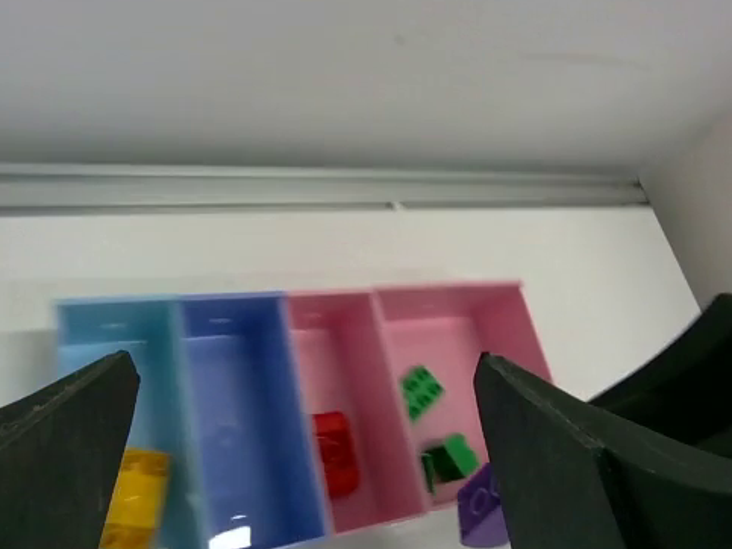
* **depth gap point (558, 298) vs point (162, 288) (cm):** 19.0
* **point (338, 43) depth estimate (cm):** 45.9
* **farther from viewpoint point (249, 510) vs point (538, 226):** point (538, 226)
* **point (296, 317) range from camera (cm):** 45.9
